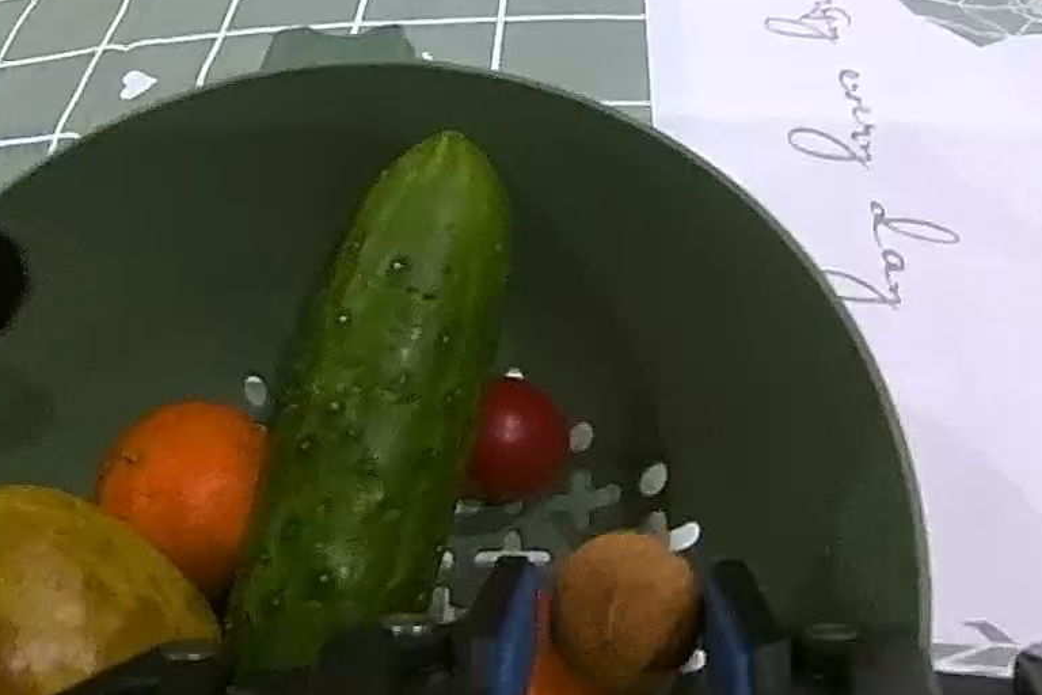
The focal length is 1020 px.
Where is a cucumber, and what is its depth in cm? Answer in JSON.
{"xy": [371, 435], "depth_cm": 17.6}
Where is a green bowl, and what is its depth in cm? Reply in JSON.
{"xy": [182, 232], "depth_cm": 20.3}
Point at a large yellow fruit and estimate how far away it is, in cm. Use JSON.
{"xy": [10, 593], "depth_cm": 12.9}
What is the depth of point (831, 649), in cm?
10.0
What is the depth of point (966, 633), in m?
0.211
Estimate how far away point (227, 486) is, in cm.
18.8
